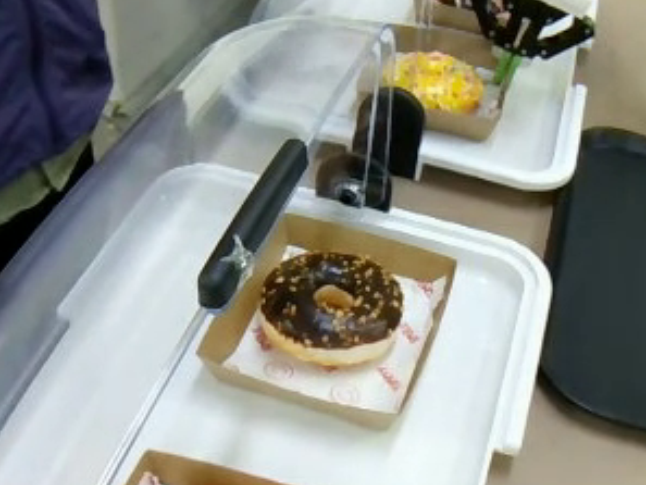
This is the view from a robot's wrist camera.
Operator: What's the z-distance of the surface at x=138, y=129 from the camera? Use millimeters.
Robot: 594
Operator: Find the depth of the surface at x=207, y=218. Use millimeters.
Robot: 595
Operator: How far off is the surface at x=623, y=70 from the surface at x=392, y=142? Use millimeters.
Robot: 374
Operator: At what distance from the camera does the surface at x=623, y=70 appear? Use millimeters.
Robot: 830
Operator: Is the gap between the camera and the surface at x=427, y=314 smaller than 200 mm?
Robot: Nope
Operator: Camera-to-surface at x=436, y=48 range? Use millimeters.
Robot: 795
